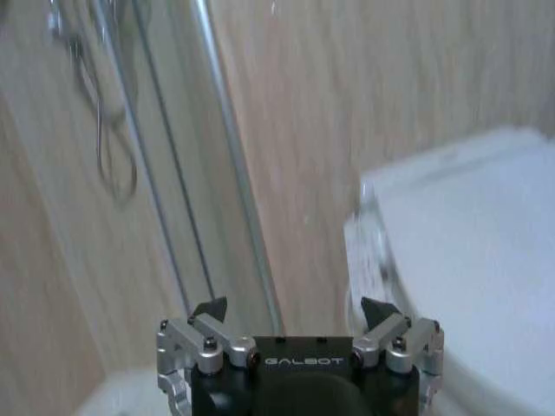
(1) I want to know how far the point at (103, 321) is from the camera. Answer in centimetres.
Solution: 123.4 cm
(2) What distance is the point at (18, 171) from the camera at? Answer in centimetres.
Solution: 110.3 cm
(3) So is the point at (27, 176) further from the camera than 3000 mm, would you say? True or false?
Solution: false
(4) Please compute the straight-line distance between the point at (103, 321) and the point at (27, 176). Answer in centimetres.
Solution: 53.8 cm
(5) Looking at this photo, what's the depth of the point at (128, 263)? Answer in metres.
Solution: 1.157 m
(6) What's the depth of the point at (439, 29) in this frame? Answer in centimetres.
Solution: 84.7 cm
